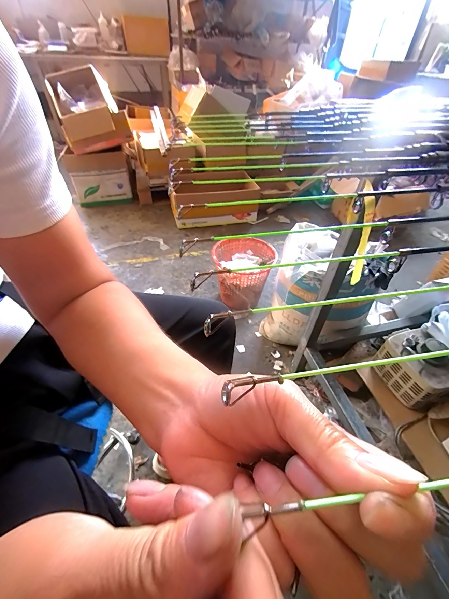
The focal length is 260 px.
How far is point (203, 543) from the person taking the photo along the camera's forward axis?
2.83 inches

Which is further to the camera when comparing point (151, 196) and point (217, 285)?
point (151, 196)

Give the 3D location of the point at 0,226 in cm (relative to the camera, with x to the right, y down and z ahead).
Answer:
(-16.6, -5.4, 19.4)

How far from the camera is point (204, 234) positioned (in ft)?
5.57

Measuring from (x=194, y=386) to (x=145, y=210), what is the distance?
1932 millimetres

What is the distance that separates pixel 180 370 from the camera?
0.17 m

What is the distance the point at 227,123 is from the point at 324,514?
2048 mm

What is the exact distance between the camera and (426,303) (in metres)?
0.94

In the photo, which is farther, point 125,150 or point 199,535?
point 125,150

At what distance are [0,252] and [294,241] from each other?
0.83 meters

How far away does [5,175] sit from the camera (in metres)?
0.18

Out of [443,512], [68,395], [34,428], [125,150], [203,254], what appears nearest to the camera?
[34,428]

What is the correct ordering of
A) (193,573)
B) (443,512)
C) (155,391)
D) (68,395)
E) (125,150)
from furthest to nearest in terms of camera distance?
(125,150), (443,512), (68,395), (155,391), (193,573)

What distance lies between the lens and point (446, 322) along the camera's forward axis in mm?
763

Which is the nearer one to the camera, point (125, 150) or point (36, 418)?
point (36, 418)

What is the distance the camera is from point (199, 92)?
167.2 centimetres

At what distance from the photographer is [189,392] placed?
0.15 meters

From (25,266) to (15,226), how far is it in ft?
0.14

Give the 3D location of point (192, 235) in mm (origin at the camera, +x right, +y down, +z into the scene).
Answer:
(-206, -410, 1672)

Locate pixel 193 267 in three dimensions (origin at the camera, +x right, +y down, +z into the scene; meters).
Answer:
(-0.164, -0.170, 1.396)

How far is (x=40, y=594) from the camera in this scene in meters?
0.07

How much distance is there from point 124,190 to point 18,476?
1884mm

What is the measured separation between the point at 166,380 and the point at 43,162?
0.609 feet
